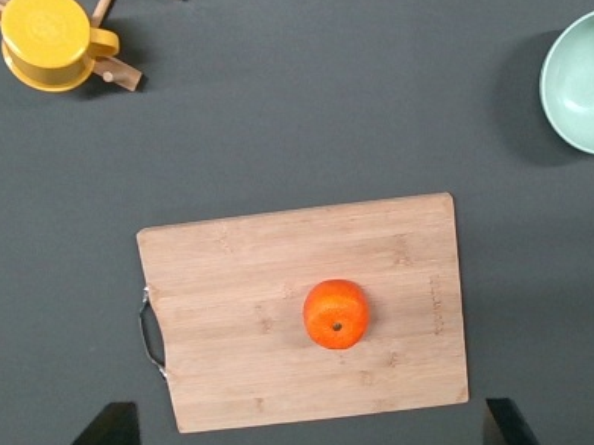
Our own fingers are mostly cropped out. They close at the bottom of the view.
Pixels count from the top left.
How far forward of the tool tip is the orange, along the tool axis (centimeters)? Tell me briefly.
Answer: That'd be 40.4 cm.
